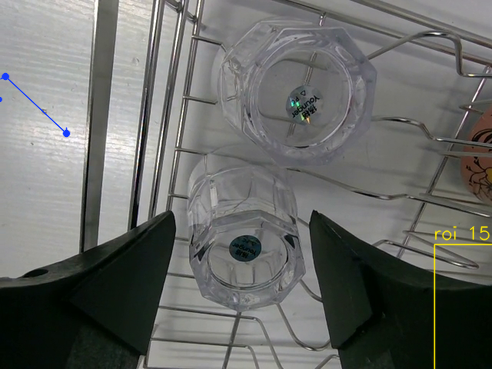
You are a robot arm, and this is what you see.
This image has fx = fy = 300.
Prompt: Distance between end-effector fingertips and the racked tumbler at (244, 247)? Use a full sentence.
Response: The racked tumbler at (244, 247) sits 0.030 meters from the gripper's fingertips.

